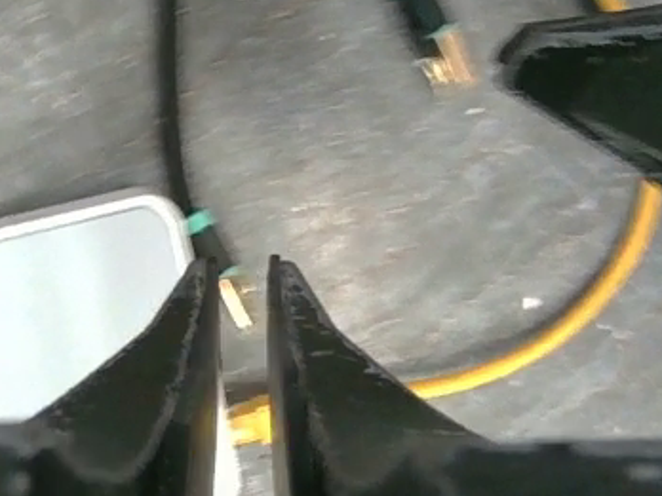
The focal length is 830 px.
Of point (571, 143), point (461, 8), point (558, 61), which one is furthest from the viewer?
point (571, 143)

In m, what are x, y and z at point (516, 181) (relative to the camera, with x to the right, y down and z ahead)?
(0.064, -0.024, 0.296)

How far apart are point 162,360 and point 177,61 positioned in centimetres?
17.1

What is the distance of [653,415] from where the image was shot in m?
0.335

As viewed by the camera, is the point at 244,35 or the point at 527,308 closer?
the point at 244,35

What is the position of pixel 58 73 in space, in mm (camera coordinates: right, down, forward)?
(-83, -53, 240)

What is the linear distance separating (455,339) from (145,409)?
0.227m

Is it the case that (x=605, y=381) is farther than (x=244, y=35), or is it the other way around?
(x=605, y=381)

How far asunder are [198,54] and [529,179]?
12.5 cm

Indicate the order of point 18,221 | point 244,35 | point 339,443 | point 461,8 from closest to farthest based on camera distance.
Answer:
point 339,443 → point 18,221 → point 244,35 → point 461,8

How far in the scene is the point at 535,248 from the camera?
0.996 feet

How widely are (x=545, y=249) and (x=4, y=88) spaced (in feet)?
0.633

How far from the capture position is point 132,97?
9.77 inches

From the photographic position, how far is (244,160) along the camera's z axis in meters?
0.263

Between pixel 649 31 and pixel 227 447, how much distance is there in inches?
7.33

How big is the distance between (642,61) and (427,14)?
14.5cm

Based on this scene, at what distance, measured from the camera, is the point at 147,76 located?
24.8 cm

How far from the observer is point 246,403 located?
10.61 inches

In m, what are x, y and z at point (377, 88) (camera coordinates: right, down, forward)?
(0.015, -0.053, 0.273)

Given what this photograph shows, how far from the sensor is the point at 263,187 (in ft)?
0.876

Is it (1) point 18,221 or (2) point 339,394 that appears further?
(1) point 18,221

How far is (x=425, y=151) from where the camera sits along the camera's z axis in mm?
283

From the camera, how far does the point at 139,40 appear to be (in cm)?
24.5
